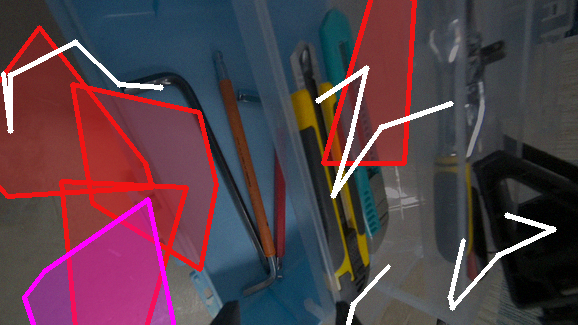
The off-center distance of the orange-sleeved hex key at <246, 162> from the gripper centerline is 0.03 m left.
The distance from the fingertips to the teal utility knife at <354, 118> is 0.12 m.
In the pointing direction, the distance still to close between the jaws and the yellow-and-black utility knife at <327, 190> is 0.06 m.
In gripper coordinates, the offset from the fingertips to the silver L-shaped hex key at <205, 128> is 0.06 m left, 0.05 m up and 0.12 m forward.
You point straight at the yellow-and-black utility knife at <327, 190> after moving 0.03 m right and 0.03 m up.
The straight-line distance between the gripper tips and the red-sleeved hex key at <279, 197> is 0.15 m.
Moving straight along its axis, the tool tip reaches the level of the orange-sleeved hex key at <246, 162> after 0.13 m.
